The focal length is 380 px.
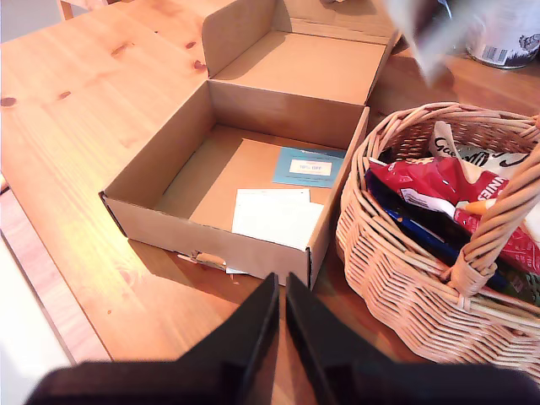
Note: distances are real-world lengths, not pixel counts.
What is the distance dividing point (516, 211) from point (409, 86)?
42.5cm

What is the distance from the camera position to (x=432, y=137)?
318mm

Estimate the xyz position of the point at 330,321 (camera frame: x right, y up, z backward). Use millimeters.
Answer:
(14, -29, -95)

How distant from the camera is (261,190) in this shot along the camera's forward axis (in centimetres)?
42.4

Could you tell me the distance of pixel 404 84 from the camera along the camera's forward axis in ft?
1.796

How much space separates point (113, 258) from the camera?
37.6 centimetres

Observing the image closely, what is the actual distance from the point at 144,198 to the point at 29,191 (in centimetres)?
15.7

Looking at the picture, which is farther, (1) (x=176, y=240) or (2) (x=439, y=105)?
(1) (x=176, y=240)

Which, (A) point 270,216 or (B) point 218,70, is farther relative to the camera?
(B) point 218,70

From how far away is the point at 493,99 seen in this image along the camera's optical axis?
514 mm

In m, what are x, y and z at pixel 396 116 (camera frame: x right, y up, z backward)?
(0.097, 0.071, -0.310)

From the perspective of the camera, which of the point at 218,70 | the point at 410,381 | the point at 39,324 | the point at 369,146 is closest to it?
the point at 410,381

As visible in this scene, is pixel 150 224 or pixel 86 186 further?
pixel 86 186

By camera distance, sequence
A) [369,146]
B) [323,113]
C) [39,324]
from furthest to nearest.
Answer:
[323,113] > [39,324] > [369,146]

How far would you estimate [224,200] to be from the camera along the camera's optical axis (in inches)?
16.43

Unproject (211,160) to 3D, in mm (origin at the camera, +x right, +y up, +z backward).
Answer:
(-78, 53, -461)

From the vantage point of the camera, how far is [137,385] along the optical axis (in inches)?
2.10

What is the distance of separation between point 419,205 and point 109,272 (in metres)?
0.286

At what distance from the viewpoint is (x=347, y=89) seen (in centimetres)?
46.1

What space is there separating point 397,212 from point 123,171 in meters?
0.244

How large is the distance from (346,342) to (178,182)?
0.380m

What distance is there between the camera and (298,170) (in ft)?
1.450

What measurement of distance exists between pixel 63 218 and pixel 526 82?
62.0 cm
